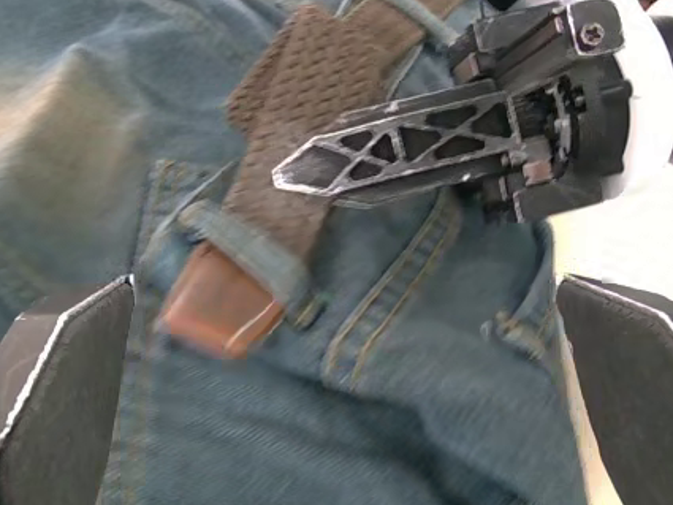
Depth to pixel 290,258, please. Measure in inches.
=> The depth is 7.4 inches.
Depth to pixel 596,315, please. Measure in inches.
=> The depth is 3.7 inches.
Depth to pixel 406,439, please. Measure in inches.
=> The depth is 6.8 inches.
